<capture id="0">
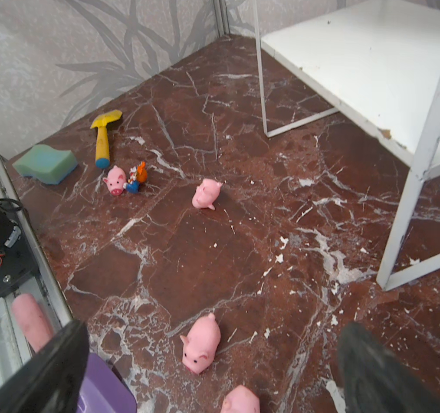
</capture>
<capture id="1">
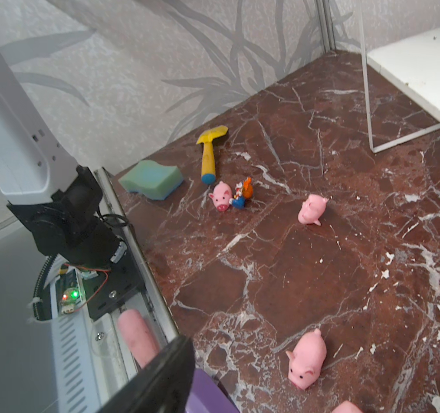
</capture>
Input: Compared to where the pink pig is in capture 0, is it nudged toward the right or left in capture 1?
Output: right
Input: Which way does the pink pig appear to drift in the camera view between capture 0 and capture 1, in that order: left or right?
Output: right
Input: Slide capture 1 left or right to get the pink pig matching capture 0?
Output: left
